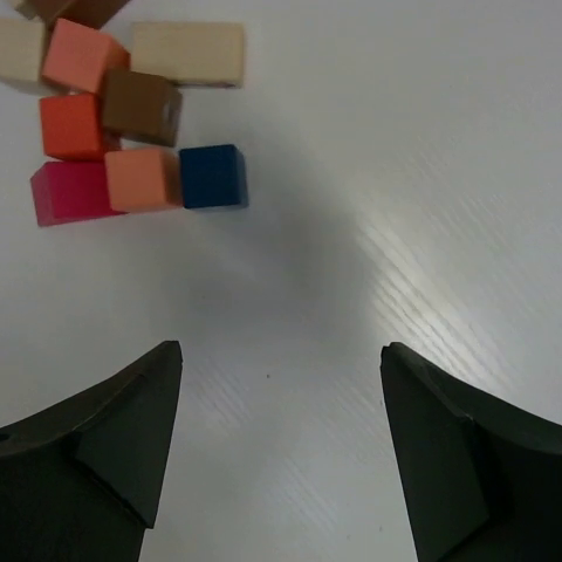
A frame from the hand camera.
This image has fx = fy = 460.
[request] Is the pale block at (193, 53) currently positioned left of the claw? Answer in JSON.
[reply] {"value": true}
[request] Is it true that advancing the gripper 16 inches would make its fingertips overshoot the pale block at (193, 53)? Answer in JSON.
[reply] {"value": true}
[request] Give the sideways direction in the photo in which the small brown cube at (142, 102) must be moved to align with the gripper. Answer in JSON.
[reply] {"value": "right"}
